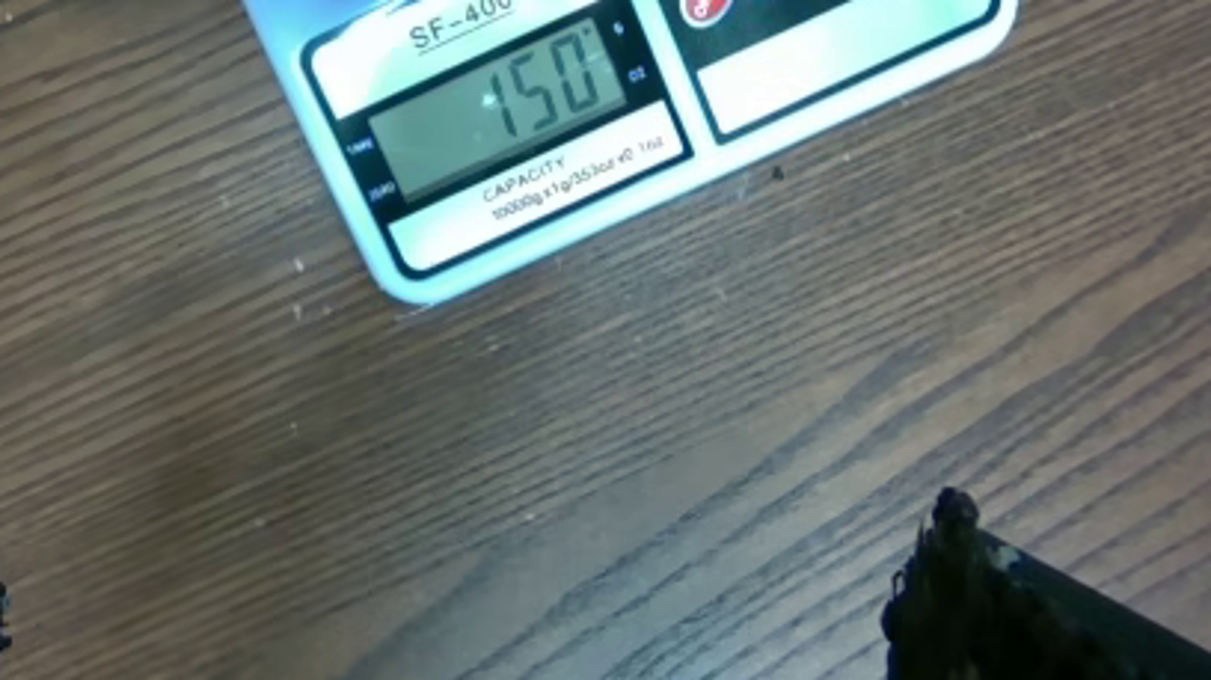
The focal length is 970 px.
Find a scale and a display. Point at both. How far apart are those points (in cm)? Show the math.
Scale: pixel (577, 13), depth: about 20.3 cm
Display: pixel (544, 87), depth: about 20.6 cm
Gap in the image plane: about 1.7 cm
Depth gap = 20.6 - 20.3 = 0.3 cm
Total distance = sqrt(gap in the image plane^2 + depth gap^2) = sqrt(1.7^2 + 0.3^2) = 1.7 cm
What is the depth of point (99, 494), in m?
0.227
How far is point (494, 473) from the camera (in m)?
0.227
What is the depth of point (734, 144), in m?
0.209
